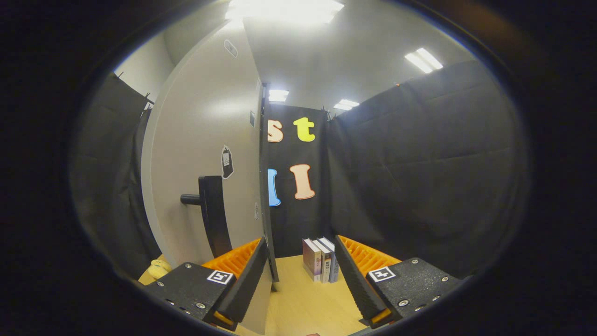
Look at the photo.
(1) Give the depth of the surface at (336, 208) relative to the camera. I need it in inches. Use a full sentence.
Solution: From the lens, the surface at (336, 208) is about 49.0 in away.
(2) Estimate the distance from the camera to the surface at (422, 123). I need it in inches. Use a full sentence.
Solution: The range from the camera to the surface at (422, 123) is 23.5 in.
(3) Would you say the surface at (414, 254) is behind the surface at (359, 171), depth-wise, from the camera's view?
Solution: No
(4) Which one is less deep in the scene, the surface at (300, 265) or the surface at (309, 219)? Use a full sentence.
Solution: Between the surface at (300, 265) and the surface at (309, 219), the lens is nearest to the surface at (300, 265).
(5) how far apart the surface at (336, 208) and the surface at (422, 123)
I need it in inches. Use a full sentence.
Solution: The direct distance between the surface at (336, 208) and the surface at (422, 123) works out to 38.9 in.
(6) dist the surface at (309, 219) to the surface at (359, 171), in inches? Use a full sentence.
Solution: As the crow flies, the surface at (309, 219) to the surface at (359, 171) is 23.5 in.
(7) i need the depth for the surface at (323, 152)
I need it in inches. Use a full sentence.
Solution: In this image, the depth of the surface at (323, 152) is roughly 56.3 in.
